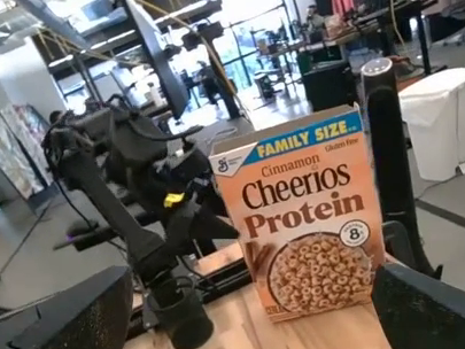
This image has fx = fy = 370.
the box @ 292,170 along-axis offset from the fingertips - 15.5 inches
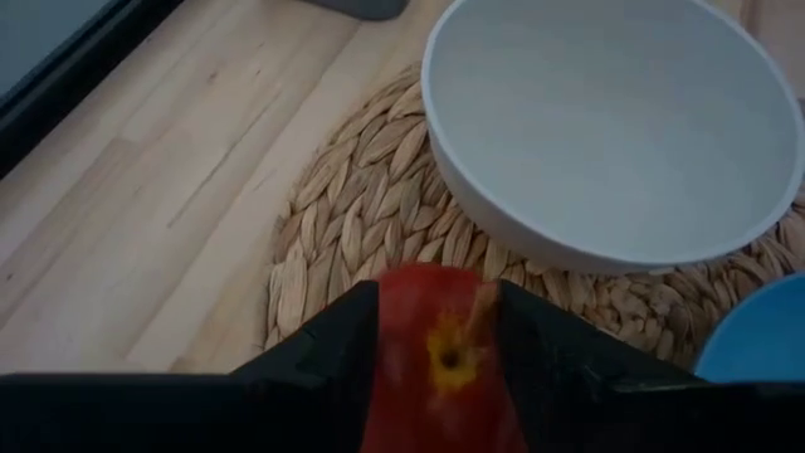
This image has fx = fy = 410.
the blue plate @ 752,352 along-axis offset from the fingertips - 2.1 inches
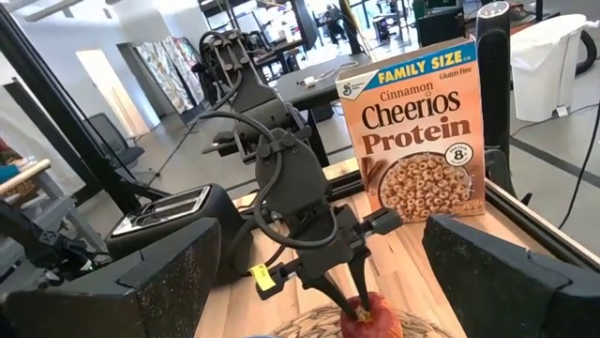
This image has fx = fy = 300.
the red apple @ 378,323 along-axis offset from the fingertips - 6.7 inches
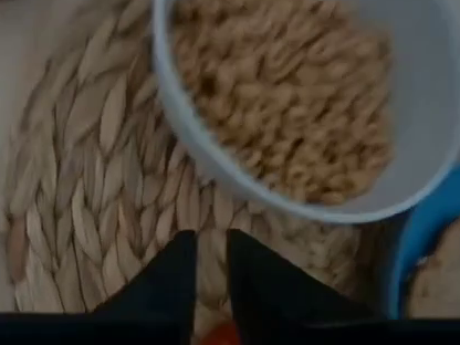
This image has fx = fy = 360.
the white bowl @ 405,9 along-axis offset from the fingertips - 3.6 inches
